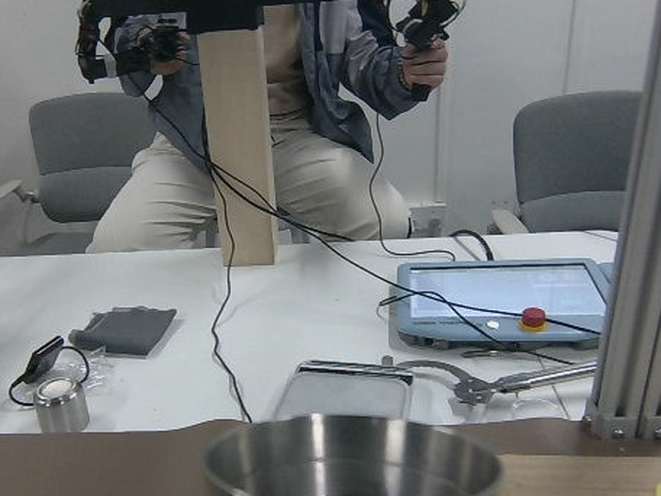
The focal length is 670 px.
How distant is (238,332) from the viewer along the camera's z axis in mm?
974

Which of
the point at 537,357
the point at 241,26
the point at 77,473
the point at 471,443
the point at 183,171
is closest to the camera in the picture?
the point at 471,443

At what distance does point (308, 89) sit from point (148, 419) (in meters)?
0.94

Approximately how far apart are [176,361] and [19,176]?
1855mm

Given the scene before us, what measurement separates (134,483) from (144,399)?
0.980 feet

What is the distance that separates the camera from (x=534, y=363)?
0.87 meters

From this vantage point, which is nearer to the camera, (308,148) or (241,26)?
(241,26)

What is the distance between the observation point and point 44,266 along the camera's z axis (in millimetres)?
1238

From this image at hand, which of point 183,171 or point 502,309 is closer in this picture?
point 502,309

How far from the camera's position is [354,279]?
1.12 m

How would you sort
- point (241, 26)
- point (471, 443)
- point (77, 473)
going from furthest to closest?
point (241, 26) > point (77, 473) > point (471, 443)

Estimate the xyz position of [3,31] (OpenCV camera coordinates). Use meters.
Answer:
(-1.110, -0.737, 2.258)

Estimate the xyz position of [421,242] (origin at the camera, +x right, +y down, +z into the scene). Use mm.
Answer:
(165, -9, 1256)

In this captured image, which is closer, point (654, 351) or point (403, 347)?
point (654, 351)

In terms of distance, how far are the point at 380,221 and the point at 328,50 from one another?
43.0cm

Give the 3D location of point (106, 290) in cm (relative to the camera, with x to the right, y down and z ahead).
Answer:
(-38.2, 7.3, 112.5)

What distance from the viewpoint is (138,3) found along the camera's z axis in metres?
1.03

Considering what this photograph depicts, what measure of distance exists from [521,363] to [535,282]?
0.602ft

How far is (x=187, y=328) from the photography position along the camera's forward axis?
99.4 cm

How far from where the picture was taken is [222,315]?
40.30 inches

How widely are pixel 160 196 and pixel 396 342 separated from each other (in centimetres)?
69.2

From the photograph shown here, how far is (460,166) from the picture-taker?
252.0 centimetres

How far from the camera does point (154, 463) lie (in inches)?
22.01
